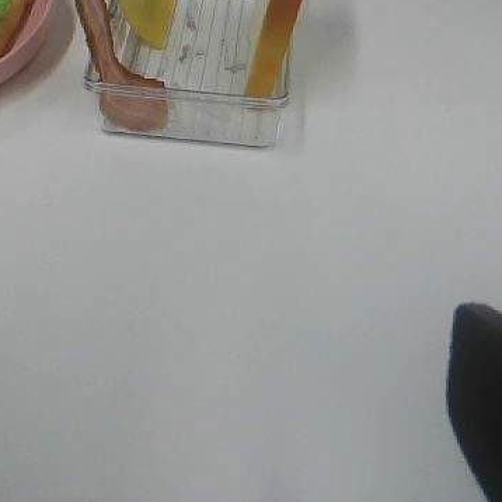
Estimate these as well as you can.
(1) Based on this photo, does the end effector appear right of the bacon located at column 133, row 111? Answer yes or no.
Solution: Yes.
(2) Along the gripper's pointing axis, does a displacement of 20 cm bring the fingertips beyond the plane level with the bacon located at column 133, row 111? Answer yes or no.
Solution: No.
